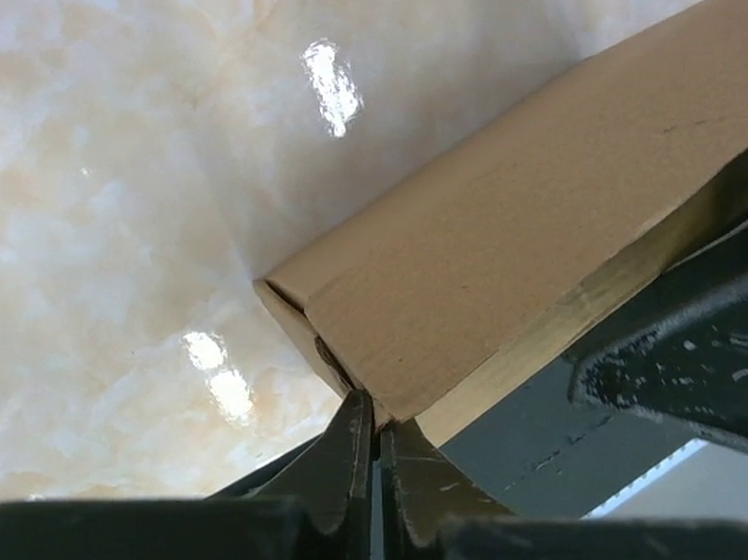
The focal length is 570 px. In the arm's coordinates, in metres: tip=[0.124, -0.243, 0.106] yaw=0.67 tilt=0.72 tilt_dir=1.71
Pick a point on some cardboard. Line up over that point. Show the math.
Cardboard: at (431, 303)
Spot straight below the gripper: (291, 329)
Gap right in the image ≈ 0.010 m
Gap up in the image ≈ 0.028 m
Image right, in the arm's axes = (cos(yaw), sin(yaw)) = (cos(0.67), sin(0.67)) = (0.784, 0.621)
Image up, in the arm's axes = (-sin(yaw), cos(yaw)) = (-0.621, 0.784)
Move = gap right × image right + gap up × image up = 0.010 × (0.784, 0.621) + 0.028 × (-0.621, 0.784) = (-0.010, 0.028) m
Goal = tip + move = (0.124, -0.243) + (-0.010, 0.028) = (0.114, -0.215) m
Length of the move = √((-0.010)² + 0.028²) = 0.030 m
Lined up before moving (within 0.02 m)? 0.030 ≥ 0.02, so no
